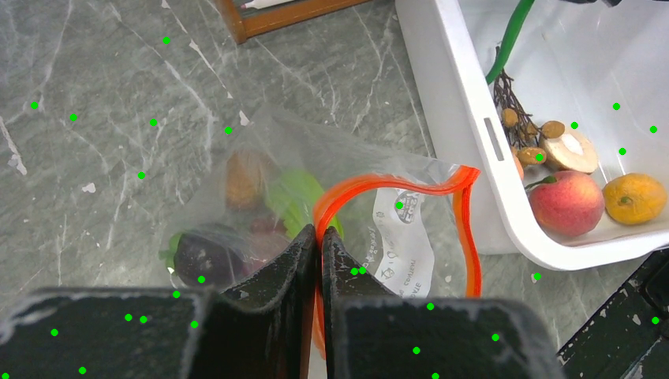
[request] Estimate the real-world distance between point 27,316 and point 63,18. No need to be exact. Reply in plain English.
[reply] About 52 cm apart.
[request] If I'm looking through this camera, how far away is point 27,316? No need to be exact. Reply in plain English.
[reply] Maybe 3 cm.
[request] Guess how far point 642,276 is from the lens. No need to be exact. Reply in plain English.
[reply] About 41 cm from the camera.
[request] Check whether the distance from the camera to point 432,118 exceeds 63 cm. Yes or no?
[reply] No.
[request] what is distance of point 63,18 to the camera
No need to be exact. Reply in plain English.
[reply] 41 cm, roughly.
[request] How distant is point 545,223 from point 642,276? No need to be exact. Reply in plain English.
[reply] Around 16 cm.
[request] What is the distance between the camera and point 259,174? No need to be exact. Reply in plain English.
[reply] Depth: 38 cm.
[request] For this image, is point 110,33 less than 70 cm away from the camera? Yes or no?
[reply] Yes.
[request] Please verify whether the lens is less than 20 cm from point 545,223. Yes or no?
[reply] No.
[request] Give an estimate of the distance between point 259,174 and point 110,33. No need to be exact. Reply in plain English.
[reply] My estimate is 26 cm.
